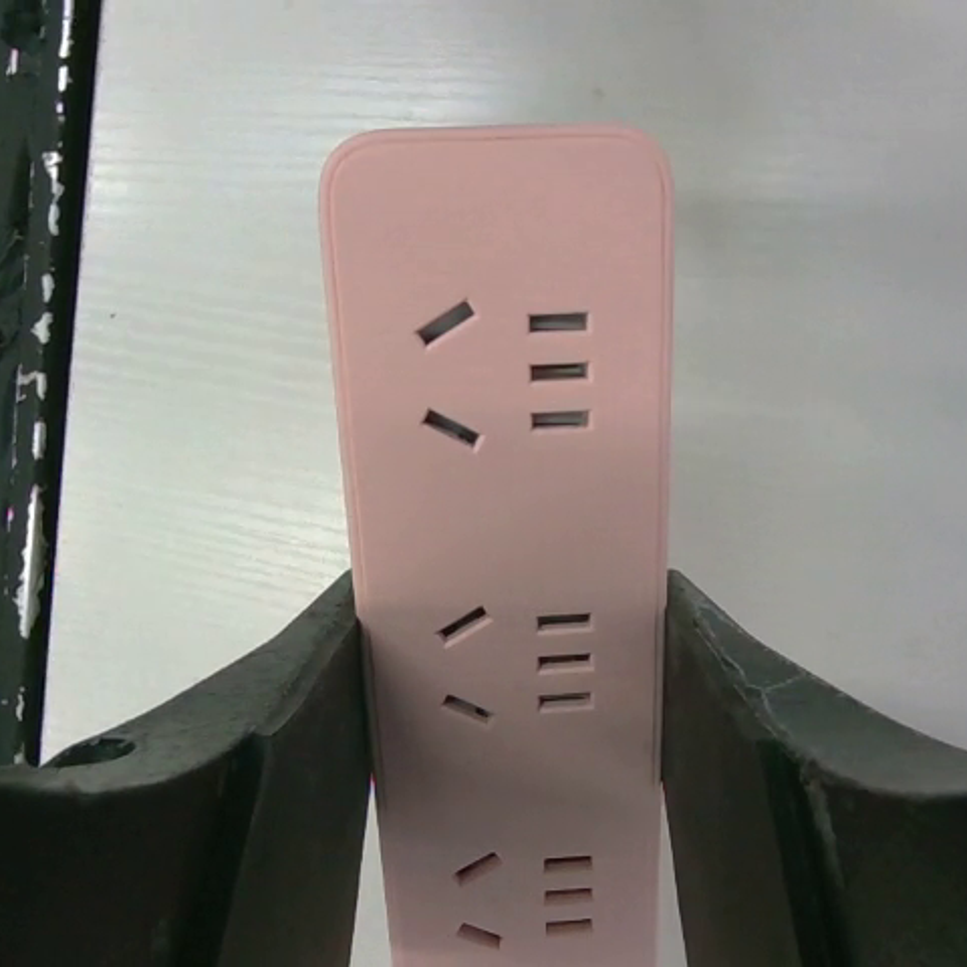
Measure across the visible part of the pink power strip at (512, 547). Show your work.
Physical size ≈ 4.3 cm
Opposite edges: (351, 547), (665, 547)
Apparent size = 665 - 351 = 314 px
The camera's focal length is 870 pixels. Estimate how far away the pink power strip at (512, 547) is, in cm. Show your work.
Depth = focal length * physical size / apparent size = 870 * 4.3 / 314 = 11.9 cm
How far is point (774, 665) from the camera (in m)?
0.099
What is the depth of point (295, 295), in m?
0.247
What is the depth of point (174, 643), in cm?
26.0
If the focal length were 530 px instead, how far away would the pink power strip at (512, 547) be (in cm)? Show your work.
Depth = focal length * physical size / apparent size = 530 * 4.3 / 314 = 7.3 cm
